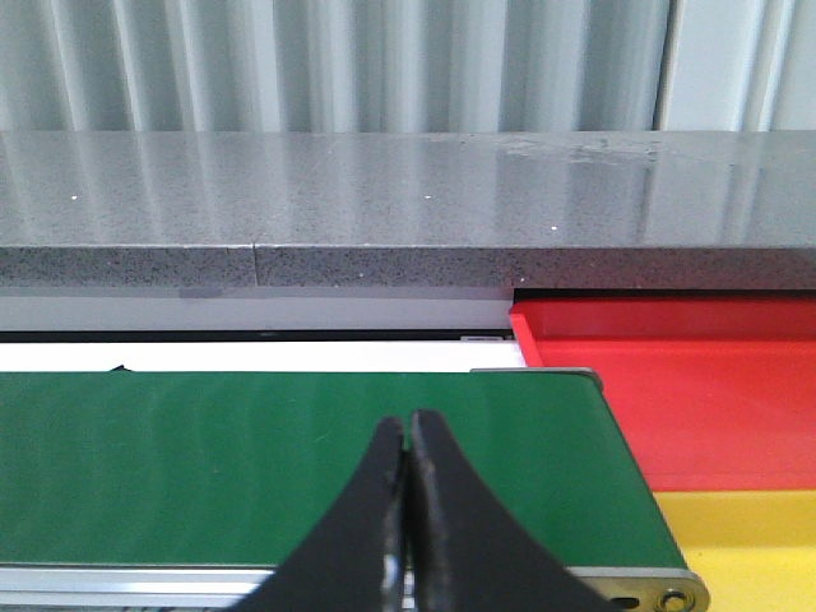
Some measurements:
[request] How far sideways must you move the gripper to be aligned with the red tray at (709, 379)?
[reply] right 23.7 centimetres
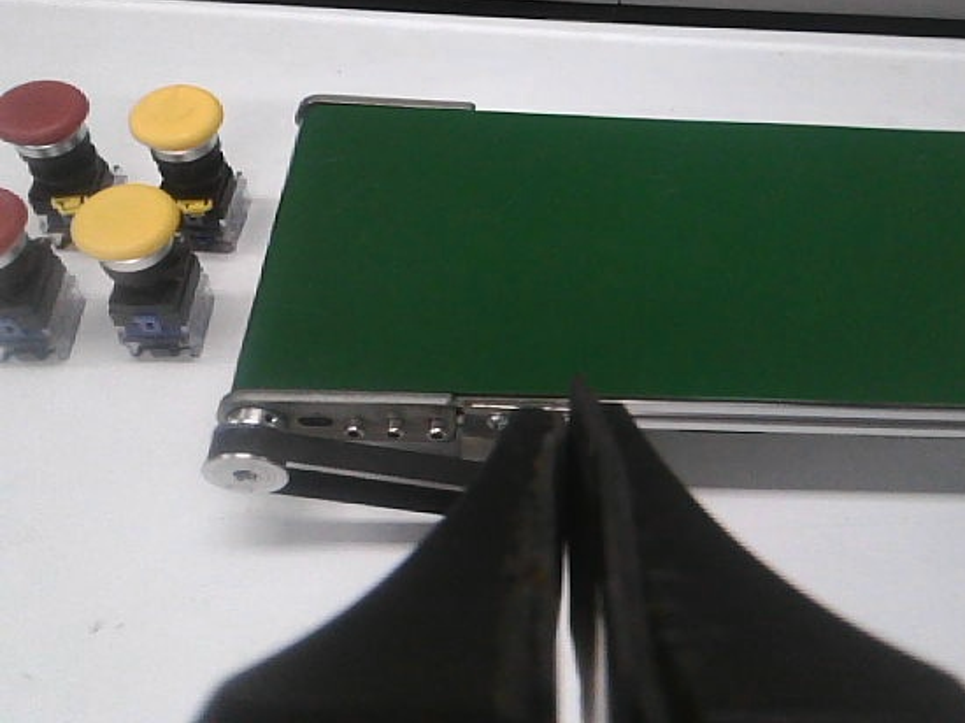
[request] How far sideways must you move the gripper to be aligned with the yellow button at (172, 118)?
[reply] left 16.4 centimetres
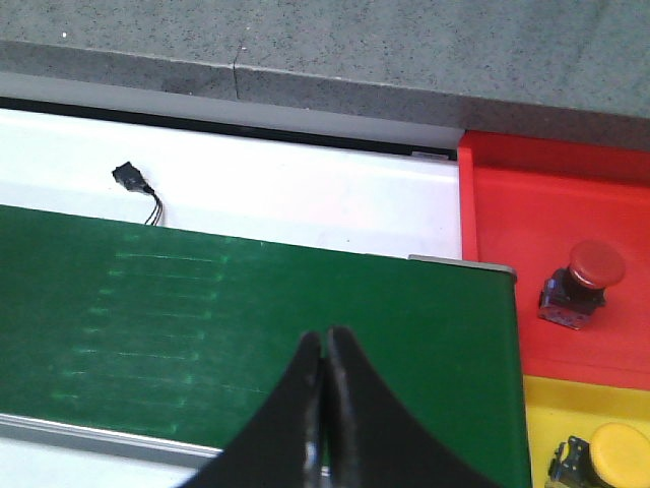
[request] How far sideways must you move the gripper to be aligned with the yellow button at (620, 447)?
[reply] right 16.7 centimetres
